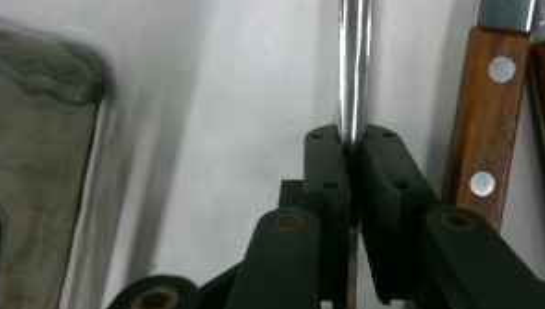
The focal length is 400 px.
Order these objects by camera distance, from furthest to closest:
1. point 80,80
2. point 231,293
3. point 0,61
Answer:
point 80,80
point 0,61
point 231,293

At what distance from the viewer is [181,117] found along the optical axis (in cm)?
11.7

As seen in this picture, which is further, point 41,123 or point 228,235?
point 228,235

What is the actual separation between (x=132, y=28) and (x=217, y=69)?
2.7cm

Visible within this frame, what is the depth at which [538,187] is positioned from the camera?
100mm

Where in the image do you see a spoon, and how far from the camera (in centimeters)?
(353, 19), 9.8 centimeters

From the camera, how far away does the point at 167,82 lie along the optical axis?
0.380 ft

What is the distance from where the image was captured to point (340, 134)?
9.7 centimetres

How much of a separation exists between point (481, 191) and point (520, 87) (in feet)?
0.087

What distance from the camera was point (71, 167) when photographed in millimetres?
114

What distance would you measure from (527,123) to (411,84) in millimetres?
32

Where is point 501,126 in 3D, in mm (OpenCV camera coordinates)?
(55, -6, 90)

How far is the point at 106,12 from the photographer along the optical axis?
0.116m

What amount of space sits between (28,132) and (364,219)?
0.078 m

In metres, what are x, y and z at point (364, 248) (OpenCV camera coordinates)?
(0.023, 0.023, 0.097)

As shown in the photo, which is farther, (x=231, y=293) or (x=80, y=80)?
(x=80, y=80)

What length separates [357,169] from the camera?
92mm

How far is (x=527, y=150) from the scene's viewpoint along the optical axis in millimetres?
99
